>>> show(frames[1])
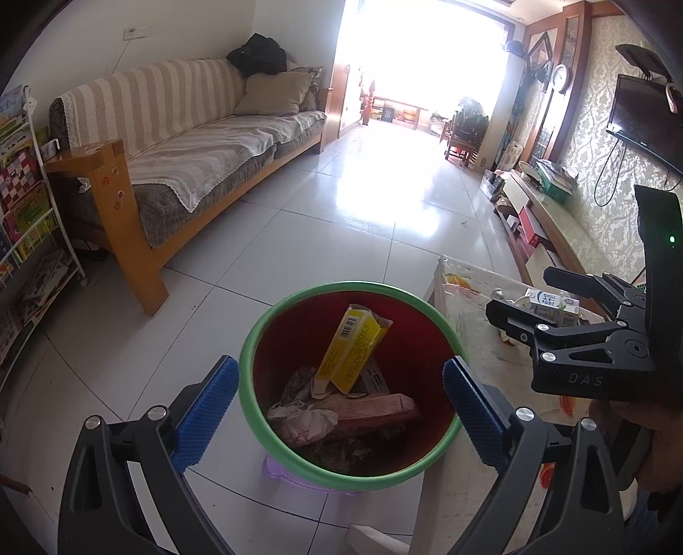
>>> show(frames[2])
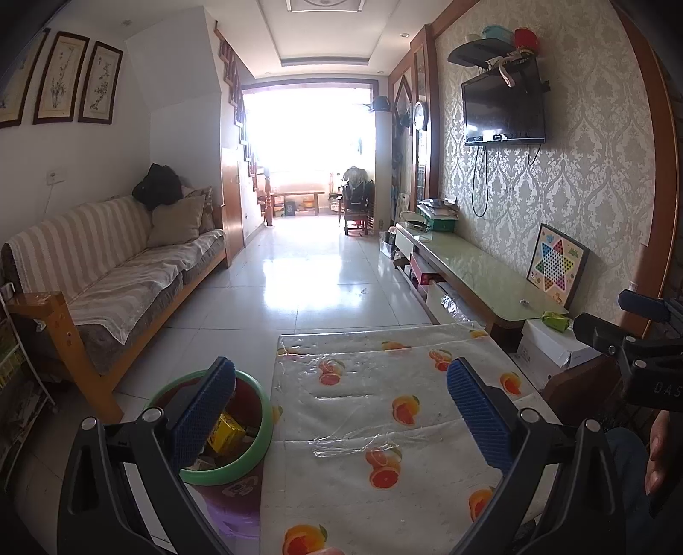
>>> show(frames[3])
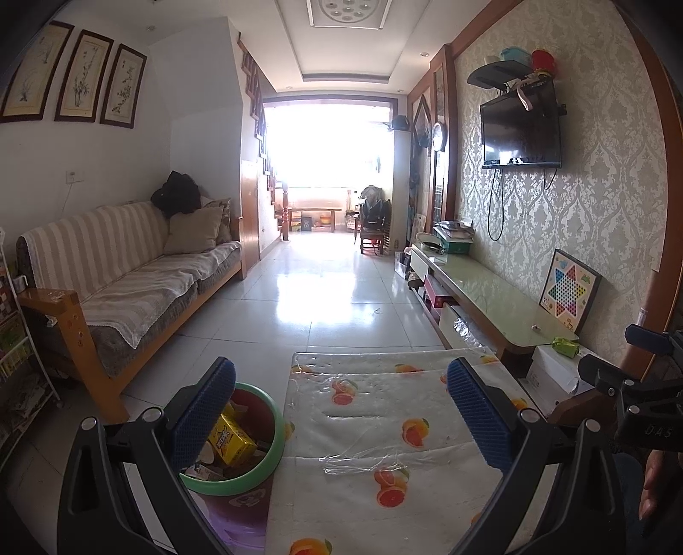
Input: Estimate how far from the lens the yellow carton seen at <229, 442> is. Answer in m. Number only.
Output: 0.349
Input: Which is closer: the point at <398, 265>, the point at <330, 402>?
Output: point at <330, 402>
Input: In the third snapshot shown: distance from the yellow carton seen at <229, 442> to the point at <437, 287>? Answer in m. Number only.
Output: 1.430
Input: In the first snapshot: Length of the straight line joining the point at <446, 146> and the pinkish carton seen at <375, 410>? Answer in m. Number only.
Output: 3.348
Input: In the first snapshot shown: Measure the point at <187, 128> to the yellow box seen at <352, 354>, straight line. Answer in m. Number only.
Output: 1.545
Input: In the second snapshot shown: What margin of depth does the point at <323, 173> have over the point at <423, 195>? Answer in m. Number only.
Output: 2.250
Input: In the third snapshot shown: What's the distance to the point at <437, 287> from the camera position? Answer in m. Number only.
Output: 1.529
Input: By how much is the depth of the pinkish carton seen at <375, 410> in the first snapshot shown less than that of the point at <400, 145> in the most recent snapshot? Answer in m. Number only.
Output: 2.649
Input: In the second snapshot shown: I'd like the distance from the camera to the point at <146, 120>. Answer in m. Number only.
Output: 1.642
